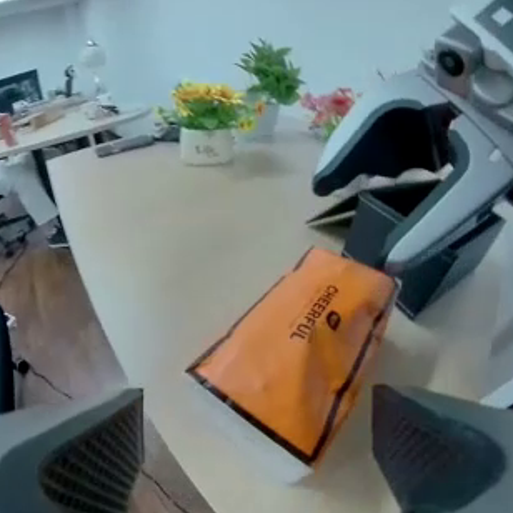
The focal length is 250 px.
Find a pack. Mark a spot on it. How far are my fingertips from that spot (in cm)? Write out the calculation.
Where the fingertips would meet: at (277, 386), depth ≈ 11.0 cm
Pack: at (303, 350), depth ≈ 13.4 cm
Forward = object depth - fingertip depth = 13.4 - 11.0 = 2.4 cm
Right of the fingertips ≈ 1.6 cm
Down from the fingertips ≈ -0.9 cm
Distance = sqrt(forward^2 + right^2 + down^2) = sqrt(2.4^2 + 1.6^2 + (-0.9)^2) = 3.0 cm
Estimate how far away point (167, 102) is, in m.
1.803
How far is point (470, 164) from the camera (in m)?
0.102
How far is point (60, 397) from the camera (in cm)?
77.7
